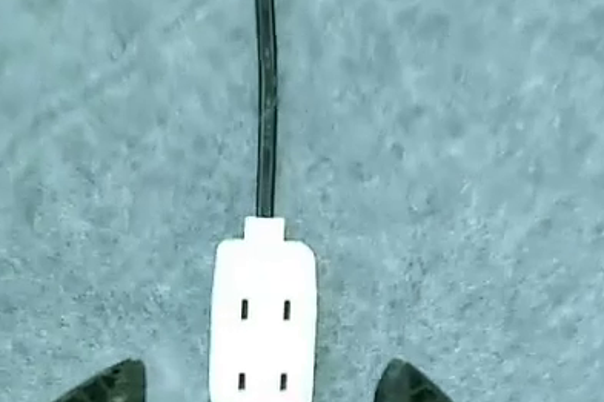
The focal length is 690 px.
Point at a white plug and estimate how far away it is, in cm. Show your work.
Location: (265, 283)
Edges: (211, 315), (315, 315)
Span in the image = 315 - 211 = 104 px
Actual span: about 3.0 cm
Depth = focal length * actual span / span in the image = 690 * 3.0 / 104 = 19.9 cm
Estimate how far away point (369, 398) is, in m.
0.223
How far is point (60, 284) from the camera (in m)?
0.215
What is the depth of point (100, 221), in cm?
21.2
